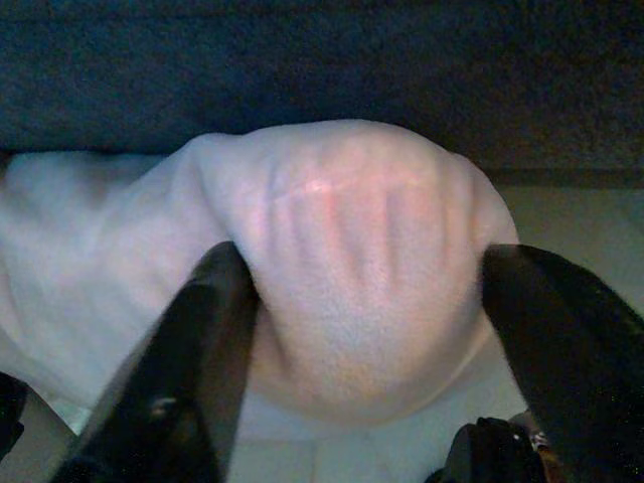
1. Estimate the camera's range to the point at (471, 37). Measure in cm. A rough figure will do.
8 centimetres
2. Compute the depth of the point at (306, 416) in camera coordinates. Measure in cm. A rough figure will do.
10 centimetres
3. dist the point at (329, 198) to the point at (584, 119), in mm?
74 millimetres
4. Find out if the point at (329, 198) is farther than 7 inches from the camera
Nope
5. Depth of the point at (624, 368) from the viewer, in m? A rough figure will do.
0.06 metres
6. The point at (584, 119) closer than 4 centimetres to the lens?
Nope
